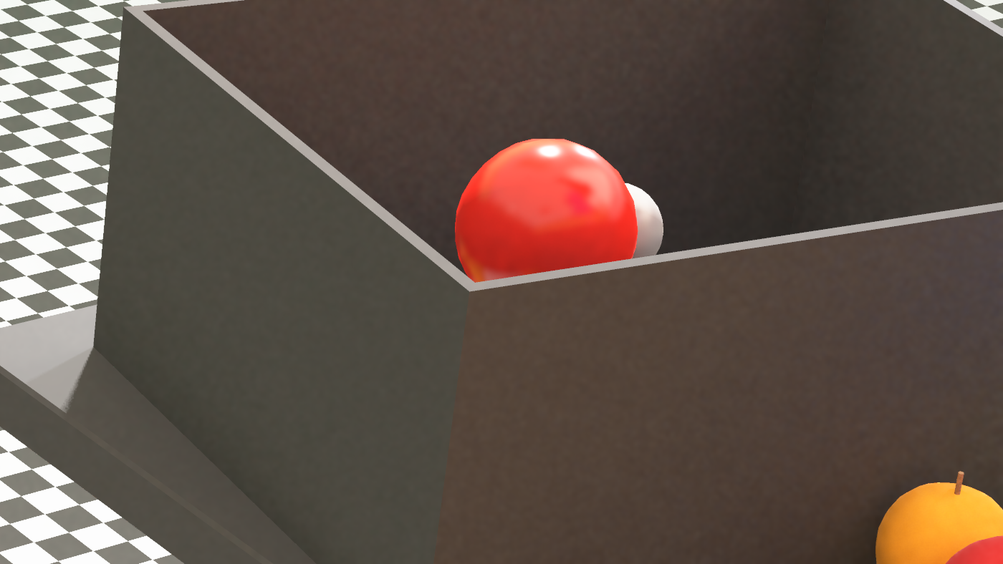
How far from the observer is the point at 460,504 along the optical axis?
1.62 meters

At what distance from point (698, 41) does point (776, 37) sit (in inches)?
1.88

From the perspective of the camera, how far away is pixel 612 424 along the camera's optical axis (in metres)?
1.65

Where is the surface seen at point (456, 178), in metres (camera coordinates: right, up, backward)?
(-0.021, 0.050, -1.932)

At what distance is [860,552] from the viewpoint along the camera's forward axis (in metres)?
1.76

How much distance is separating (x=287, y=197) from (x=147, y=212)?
0.435 ft

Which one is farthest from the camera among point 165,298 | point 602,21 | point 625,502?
point 602,21

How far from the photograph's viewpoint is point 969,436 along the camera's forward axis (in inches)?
69.35

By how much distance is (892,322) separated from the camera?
1706 millimetres

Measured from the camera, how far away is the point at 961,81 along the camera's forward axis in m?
1.93

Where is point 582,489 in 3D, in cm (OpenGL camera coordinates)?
(3.3, -8.5, -165.2)

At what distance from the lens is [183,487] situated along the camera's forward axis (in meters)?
1.76

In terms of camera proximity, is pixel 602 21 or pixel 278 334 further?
pixel 602 21

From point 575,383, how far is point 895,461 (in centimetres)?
18.8

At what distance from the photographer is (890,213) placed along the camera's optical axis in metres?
1.99

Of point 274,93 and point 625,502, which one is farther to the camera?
point 274,93

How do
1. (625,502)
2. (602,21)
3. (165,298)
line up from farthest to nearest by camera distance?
(602,21) > (165,298) > (625,502)

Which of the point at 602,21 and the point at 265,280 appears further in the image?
the point at 602,21

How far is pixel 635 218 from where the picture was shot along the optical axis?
174.9 cm

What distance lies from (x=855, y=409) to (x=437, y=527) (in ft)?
0.68

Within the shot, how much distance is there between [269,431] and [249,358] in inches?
1.30

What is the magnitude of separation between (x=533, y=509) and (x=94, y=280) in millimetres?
2193

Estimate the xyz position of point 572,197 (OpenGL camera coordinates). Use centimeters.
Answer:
(3.0, 3.6, -172.1)
